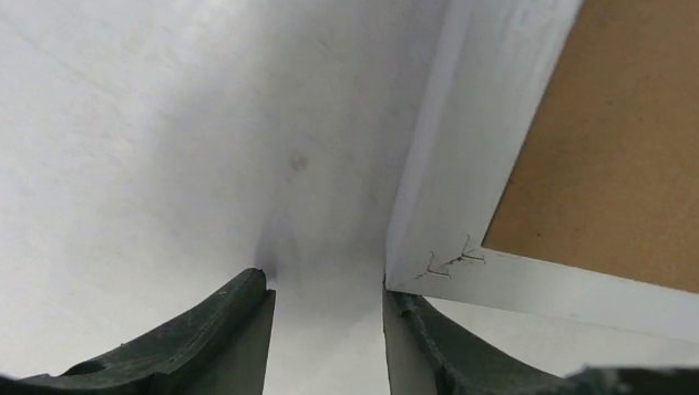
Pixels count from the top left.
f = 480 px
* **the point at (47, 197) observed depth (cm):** 14.1
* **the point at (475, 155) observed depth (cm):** 11.9
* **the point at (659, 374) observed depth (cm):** 3.3
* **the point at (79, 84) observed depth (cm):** 12.3
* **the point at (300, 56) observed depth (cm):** 11.6
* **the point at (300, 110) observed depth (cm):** 12.3
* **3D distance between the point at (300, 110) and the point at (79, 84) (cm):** 5.7
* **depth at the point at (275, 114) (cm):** 12.4
